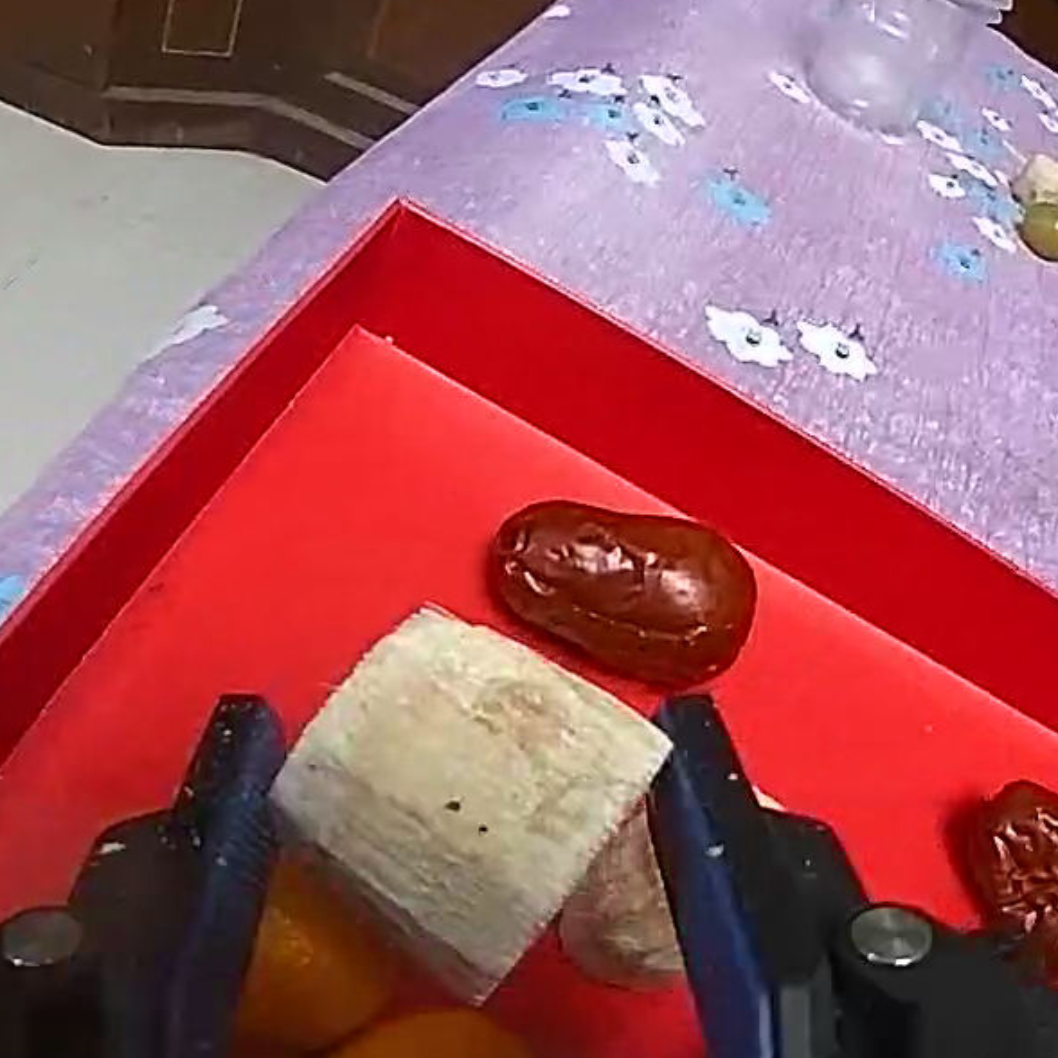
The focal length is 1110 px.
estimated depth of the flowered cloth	35.4 cm
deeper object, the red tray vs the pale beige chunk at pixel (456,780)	the red tray
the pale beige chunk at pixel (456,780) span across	2.9 cm
